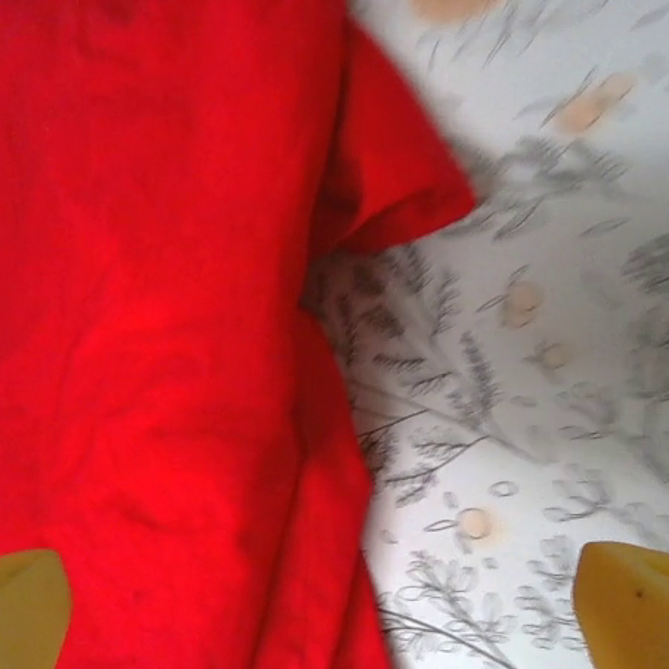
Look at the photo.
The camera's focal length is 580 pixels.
Left or right: which way does the red cloth located at (133,340) travel to reach the sleeve located at (392,163) in this shot?
right

In this photo, which way must the red cloth located at (133,340) travel vertically to reach the sleeve located at (392,163): up or down?
up

